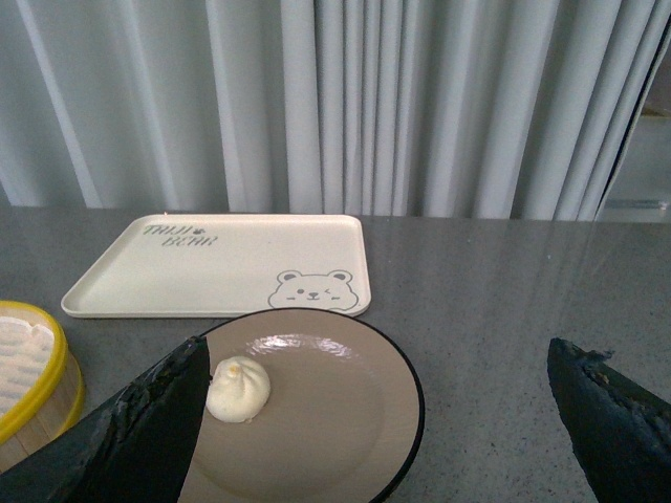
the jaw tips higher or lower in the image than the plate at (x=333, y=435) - Higher.
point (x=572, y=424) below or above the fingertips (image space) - Below.
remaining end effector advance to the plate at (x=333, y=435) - 5.7 in.
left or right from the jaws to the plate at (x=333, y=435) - Left.
